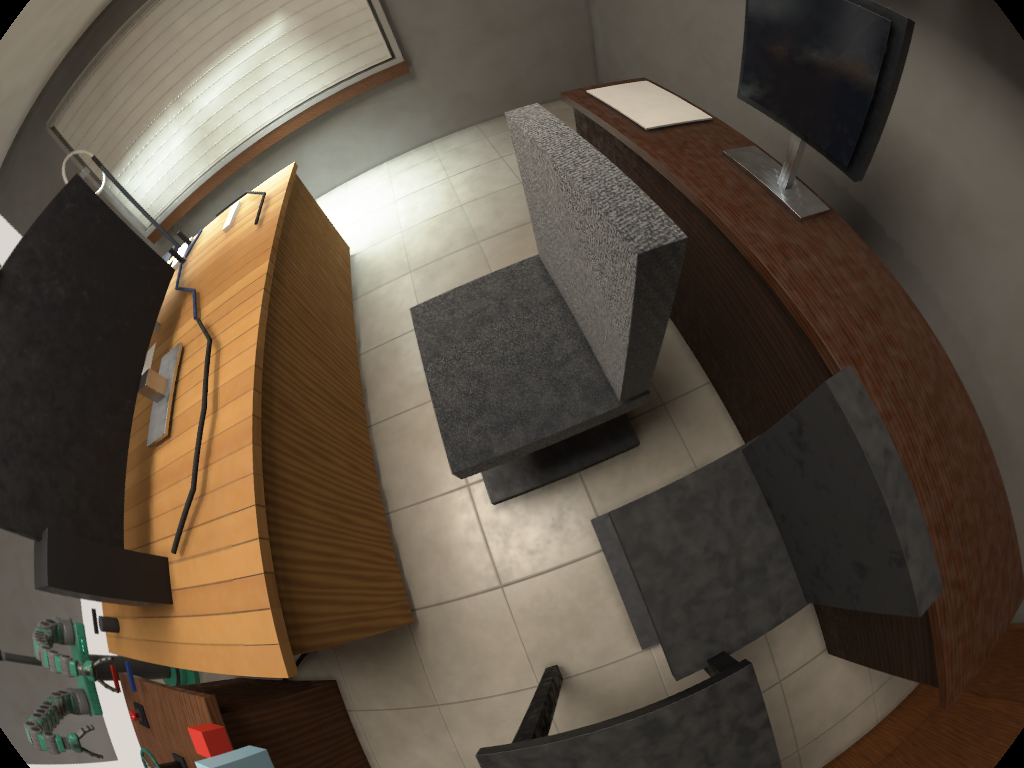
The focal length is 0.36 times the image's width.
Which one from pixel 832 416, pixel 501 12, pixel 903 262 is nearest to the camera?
pixel 832 416

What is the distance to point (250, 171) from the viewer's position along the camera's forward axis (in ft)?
7.890

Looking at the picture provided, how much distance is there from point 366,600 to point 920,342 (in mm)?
1927

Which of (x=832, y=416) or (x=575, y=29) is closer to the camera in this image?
(x=832, y=416)

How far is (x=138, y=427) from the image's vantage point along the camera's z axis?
105.2 cm

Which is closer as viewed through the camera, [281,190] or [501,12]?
[281,190]

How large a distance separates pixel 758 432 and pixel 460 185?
2.465 metres

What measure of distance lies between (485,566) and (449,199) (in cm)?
232.3

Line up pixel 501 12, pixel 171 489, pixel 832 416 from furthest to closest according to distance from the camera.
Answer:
pixel 501 12, pixel 171 489, pixel 832 416

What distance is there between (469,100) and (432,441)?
301.0 centimetres

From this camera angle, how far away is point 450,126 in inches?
112.26

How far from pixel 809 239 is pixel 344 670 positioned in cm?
246.2

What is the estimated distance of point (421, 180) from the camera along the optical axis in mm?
2621

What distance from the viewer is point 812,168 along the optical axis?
125.9 centimetres

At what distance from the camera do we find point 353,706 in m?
1.150

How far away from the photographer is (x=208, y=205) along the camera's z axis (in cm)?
243.2

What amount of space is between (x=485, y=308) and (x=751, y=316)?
877mm

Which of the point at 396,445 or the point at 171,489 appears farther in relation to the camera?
the point at 396,445

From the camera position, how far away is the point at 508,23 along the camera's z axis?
2.082 metres

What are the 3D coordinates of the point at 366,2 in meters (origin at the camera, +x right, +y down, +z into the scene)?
(-1.065, -2.793, 1.527)

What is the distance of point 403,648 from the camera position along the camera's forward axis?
1.260m

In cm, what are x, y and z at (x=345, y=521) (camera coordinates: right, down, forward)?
(-59.5, 49.1, 117.4)

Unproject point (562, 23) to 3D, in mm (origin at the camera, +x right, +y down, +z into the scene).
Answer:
(446, -3182, 2157)
